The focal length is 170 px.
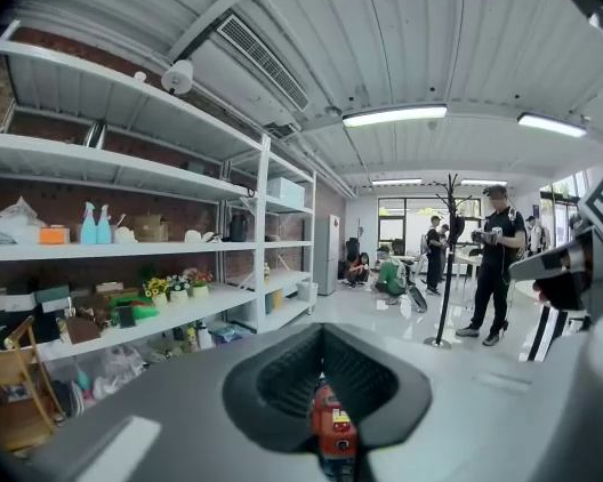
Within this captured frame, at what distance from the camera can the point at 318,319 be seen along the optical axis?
208.6 centimetres

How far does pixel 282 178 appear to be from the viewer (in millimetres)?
1693

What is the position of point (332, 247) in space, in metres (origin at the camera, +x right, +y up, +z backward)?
(0.559, -0.113, -3.059)

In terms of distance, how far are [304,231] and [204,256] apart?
1910 mm

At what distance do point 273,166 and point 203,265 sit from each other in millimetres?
1203

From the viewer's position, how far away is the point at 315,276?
3.040m

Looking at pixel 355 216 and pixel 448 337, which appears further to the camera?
pixel 355 216

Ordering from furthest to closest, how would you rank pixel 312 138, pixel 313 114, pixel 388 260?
pixel 312 138 → pixel 388 260 → pixel 313 114

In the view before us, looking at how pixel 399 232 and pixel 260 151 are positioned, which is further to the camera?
pixel 399 232

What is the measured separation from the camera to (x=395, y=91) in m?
1.483

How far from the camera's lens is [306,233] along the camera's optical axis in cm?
316.2

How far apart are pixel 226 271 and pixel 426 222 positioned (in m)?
5.304

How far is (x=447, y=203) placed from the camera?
122.4 centimetres

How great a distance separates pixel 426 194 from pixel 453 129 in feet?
9.780

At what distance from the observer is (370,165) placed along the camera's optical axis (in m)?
3.575

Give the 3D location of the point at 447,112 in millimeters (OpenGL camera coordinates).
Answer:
(1580, 1486, -1292)

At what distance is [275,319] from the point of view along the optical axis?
172.4cm
